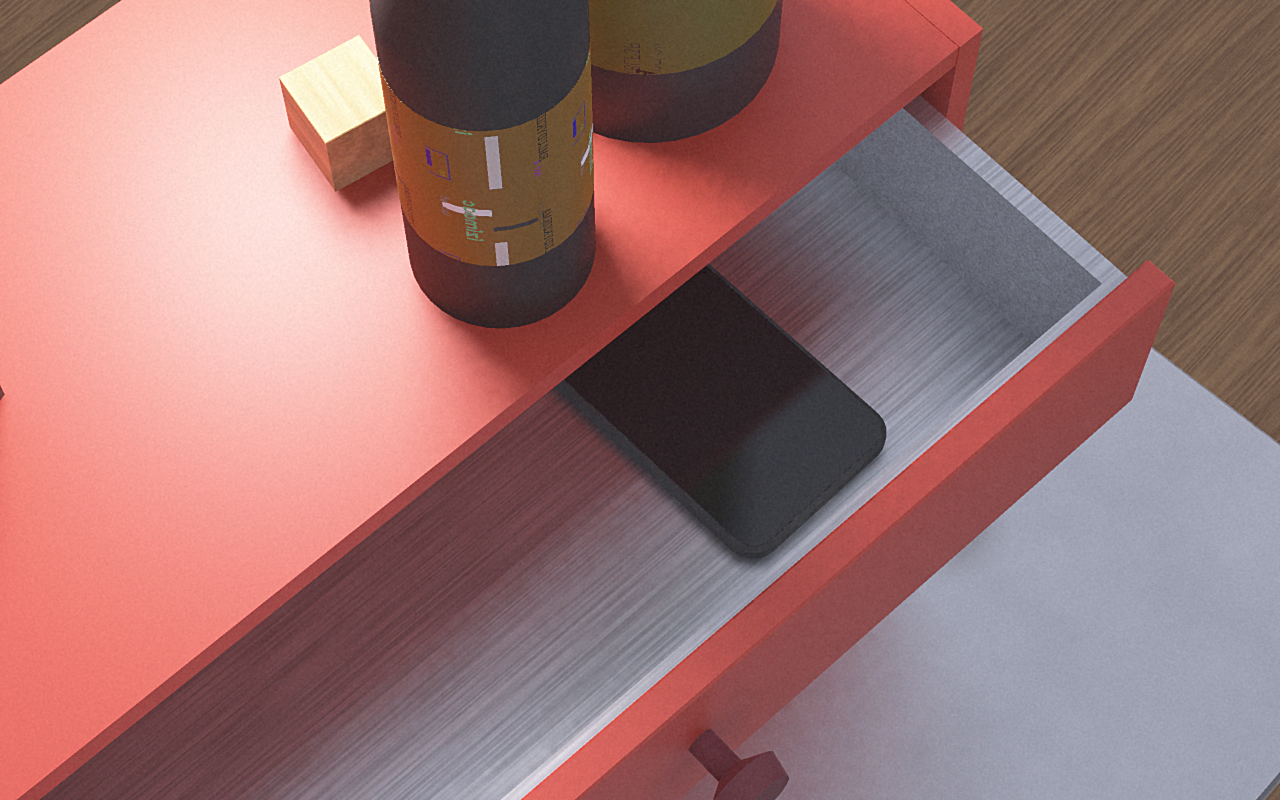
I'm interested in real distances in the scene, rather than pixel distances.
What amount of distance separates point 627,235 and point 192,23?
0.549 ft

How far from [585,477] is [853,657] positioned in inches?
13.43

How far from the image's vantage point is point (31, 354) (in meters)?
0.821

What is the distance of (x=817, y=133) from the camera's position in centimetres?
85.8

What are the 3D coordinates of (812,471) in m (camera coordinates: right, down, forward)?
(0.059, 0.025, 0.901)

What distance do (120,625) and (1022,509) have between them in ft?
1.897

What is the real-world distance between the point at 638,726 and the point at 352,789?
12.6 cm

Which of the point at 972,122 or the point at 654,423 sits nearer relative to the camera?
the point at 654,423

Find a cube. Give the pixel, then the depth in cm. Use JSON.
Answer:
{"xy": [340, 112], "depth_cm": 82.6}

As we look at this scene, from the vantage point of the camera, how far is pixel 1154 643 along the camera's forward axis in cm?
121.9

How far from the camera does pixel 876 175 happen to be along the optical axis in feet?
3.102

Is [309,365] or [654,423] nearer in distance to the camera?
[309,365]

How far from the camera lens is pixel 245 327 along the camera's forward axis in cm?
82.5

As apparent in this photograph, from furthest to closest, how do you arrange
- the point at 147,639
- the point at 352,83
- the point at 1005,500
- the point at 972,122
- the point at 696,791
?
the point at 972,122 > the point at 696,791 > the point at 1005,500 > the point at 352,83 > the point at 147,639

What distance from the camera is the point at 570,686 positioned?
87.5 centimetres

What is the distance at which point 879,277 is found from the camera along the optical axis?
94.5 cm

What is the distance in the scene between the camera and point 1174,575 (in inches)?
48.59

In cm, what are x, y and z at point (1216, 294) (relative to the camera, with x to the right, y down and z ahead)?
(50.4, -9.2, 228.8)
